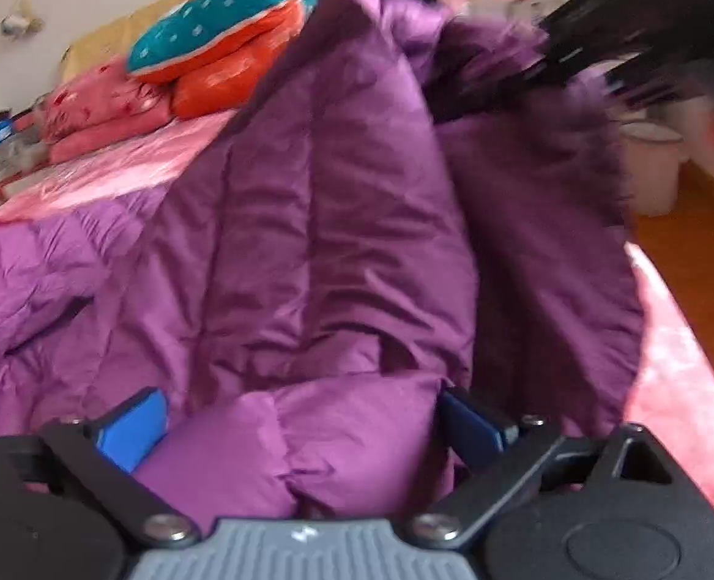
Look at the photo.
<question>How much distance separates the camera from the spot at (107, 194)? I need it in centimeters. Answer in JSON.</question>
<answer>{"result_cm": 81.1}</answer>
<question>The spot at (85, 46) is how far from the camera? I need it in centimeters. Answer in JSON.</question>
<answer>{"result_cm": 165.4}</answer>
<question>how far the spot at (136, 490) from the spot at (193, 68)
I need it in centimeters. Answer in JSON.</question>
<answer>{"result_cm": 147.3}</answer>
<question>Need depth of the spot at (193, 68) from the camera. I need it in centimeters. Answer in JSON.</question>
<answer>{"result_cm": 125.7}</answer>
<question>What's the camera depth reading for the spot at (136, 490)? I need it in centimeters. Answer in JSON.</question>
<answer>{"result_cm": 6.6}</answer>
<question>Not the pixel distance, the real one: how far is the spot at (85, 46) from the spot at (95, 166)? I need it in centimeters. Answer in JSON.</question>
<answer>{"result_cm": 102.9}</answer>
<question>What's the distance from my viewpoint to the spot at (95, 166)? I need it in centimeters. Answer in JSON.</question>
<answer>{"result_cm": 117.1}</answer>
